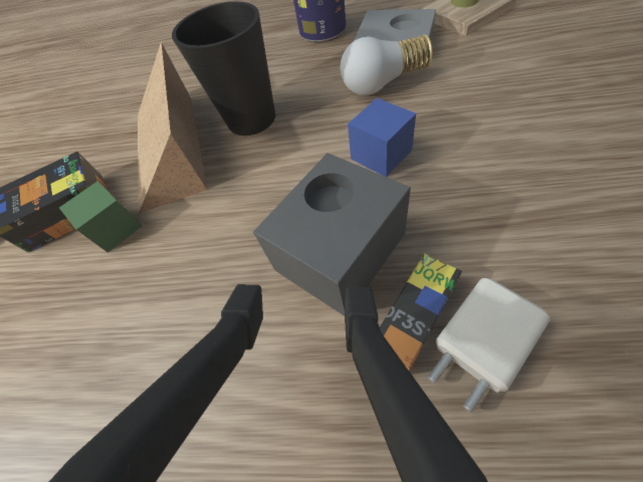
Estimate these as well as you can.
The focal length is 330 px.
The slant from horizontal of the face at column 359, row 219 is 0°.
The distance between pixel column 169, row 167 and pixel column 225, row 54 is 8.7 centimetres.
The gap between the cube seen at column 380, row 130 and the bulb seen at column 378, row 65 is 3.9 centimetres.
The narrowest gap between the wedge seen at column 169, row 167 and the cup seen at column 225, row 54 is 2.2 centimetres.
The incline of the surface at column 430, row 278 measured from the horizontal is 0°.
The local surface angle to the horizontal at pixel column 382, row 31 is 0°.
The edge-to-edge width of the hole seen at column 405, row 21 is 3.0 centimetres.
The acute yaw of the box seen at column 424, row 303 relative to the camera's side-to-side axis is 55°.
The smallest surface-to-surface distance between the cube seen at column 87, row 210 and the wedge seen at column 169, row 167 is 0.4 centimetres.
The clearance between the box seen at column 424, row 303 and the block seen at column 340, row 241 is 2.0 centimetres.
